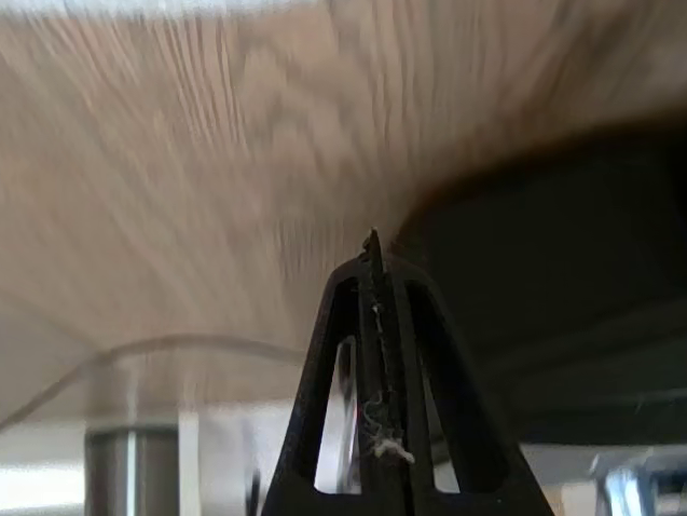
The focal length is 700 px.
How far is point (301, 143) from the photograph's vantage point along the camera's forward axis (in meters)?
0.52

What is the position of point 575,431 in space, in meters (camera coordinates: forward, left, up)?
(0.377, -0.125, -0.094)

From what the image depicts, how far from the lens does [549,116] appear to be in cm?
52.2

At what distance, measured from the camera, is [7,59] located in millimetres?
405

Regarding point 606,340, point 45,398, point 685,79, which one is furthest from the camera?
point 45,398

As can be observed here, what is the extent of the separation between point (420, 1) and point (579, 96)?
160mm

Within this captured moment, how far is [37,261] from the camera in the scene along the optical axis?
64.7 centimetres

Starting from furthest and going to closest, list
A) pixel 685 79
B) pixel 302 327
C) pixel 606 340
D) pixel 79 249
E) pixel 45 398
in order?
pixel 45 398 → pixel 302 327 → pixel 79 249 → pixel 685 79 → pixel 606 340

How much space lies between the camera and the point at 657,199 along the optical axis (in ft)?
1.58

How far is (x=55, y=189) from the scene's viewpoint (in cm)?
53.8

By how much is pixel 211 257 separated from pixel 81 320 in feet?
0.72

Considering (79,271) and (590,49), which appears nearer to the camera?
(590,49)

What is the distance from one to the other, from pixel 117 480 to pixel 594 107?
1.08 meters

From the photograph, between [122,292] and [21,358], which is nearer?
[122,292]

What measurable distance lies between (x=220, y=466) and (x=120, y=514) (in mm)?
200

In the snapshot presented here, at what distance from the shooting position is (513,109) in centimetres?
51.2

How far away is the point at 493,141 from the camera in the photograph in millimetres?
547

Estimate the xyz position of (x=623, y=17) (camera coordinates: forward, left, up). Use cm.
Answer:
(44.2, -17.0, 14.6)

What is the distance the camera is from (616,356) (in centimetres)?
37.7

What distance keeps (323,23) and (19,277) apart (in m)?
0.43

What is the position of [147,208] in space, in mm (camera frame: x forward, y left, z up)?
(581, 163, 41)

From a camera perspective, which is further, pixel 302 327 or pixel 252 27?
pixel 302 327

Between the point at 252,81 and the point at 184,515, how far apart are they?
0.96 metres
